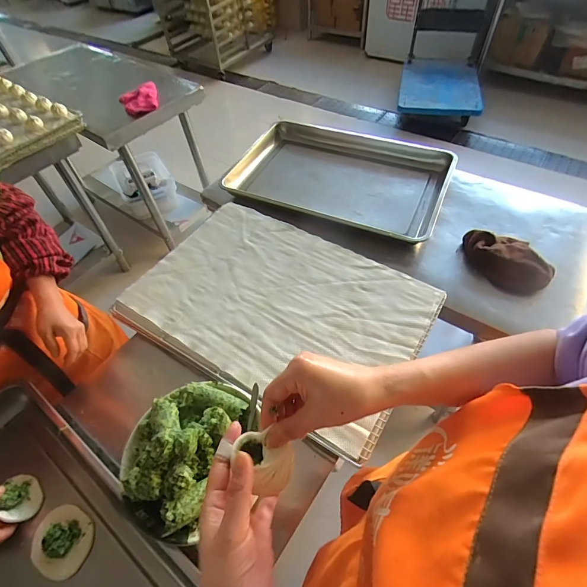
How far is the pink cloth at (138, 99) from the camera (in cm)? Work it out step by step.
Edges: (124, 110), (158, 92)
Physical size ~ 13.4 cm
Size in the image = sqrt((158 - 124)**2 + (110 - 92)**2) = 38 px
Focal length ~ 350 px
Distance = focal length * physical size / size in the image = 350 * 13.4 / 38 = 123.4 cm
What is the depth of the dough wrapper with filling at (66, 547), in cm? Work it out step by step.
Edges: (63, 504), (63, 580)
Physical size ~ 11.4 cm
Size in the image = 580 - 504 = 76 px
Distance = focal length * physical size / size in the image = 350 * 11.4 / 76 = 52.5 cm
